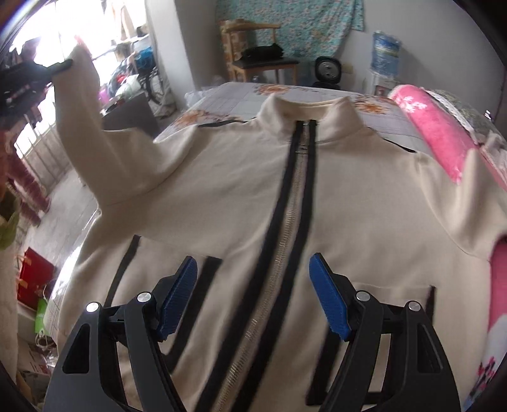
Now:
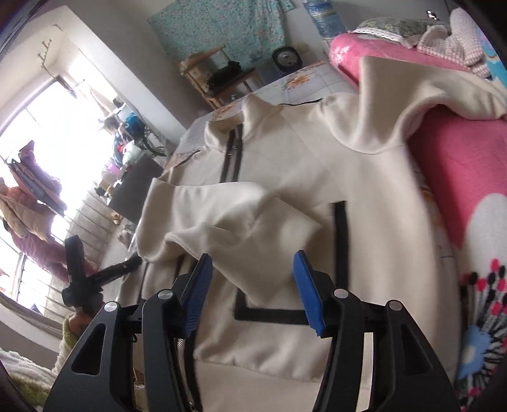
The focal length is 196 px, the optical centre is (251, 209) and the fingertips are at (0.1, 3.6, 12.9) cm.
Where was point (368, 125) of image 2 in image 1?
[465, 219]
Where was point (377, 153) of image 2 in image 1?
[468, 254]
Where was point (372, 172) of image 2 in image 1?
[461, 271]
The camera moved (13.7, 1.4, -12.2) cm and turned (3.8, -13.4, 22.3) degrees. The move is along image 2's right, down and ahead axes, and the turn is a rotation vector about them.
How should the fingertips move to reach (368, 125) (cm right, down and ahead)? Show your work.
Match in image 1: (465, 219)
Lens distortion: too large to triangulate
Depth by eye ≈ 18.7 cm
Right of the camera ≈ 13.9 cm
Down from the camera ≈ -10.0 cm
From the fingertips = (right, down, depth) − fingertips = (13.9, -10.0, 18.7) − (0.1, 3.6, 12.9) = (13.8, -13.6, 5.8) cm
Would closing now pinch that exact spot? no
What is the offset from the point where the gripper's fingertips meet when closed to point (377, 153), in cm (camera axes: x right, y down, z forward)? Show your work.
Match in image 1: (468, 254)
Lens distortion: too large to triangulate
Depth by eye ≈ 17.0 cm
Right of the camera ≈ 13.3 cm
Down from the camera ≈ -6.0 cm
From the fingertips = (right, down, depth) − fingertips = (13.3, -6.0, 17.0) − (0.1, 3.6, 12.9) = (13.2, -9.6, 4.1) cm
Would closing now pinch that exact spot? no
